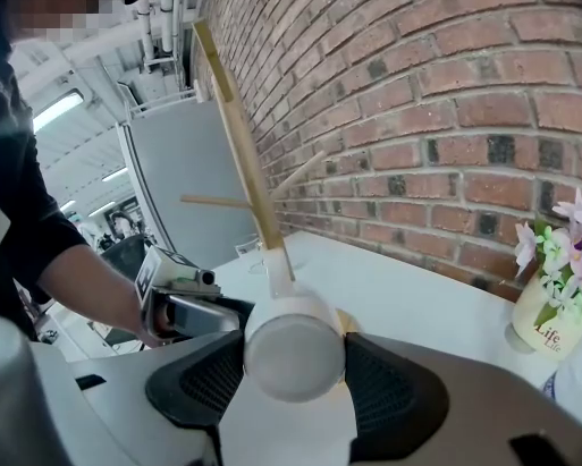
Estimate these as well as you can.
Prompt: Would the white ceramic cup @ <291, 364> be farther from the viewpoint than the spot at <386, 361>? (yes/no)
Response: yes

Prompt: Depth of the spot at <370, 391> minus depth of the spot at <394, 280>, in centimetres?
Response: around -24.8 cm

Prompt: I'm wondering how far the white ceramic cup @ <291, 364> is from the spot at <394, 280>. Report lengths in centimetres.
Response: around 31.3 cm

